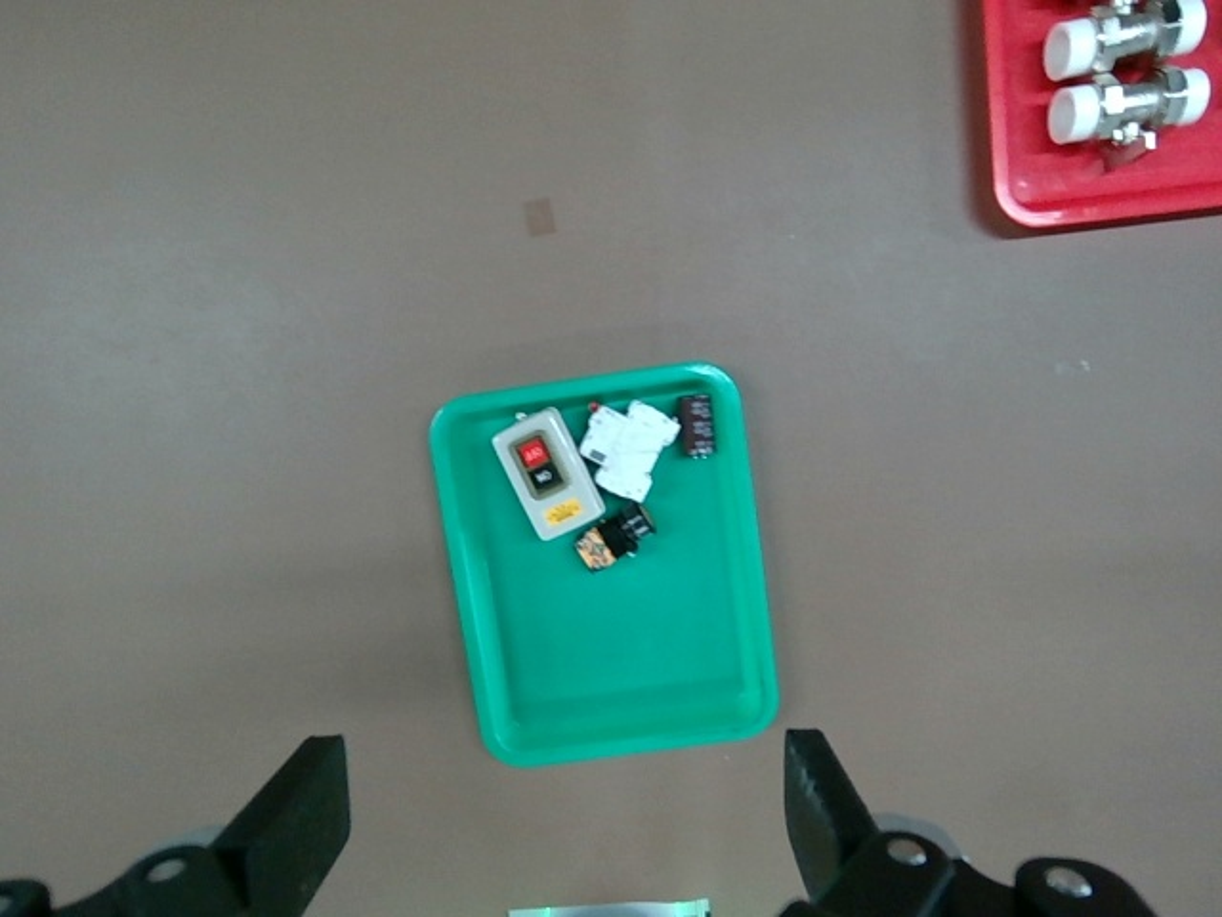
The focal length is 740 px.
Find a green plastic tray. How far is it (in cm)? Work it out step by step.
Pixel: (642, 654)
Edge pixels: (580, 379), (631, 752)
Size in the image = √((631 - 580)² + (752 - 379)²) = 376 px
True size ≈ 32.9 cm
Distance from the camera = focal length · true size / size in the image = 740 · 32.9 / 376 = 64.8 cm
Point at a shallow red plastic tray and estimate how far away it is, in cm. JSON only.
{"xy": [1051, 186], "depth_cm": 61.3}
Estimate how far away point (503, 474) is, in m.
0.65
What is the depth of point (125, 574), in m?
0.67
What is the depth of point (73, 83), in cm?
61.8
